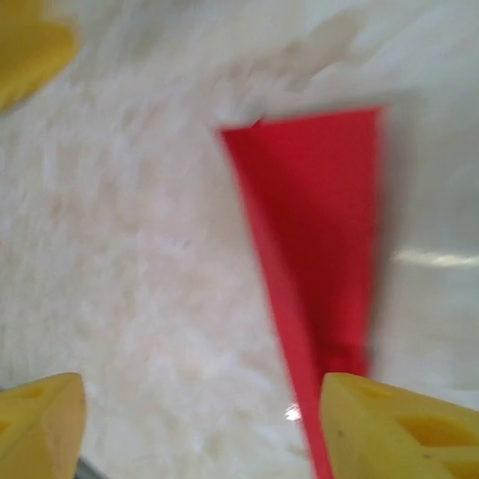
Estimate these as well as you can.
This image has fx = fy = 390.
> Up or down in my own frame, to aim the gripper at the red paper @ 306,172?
up
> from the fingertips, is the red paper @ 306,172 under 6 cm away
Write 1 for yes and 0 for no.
0
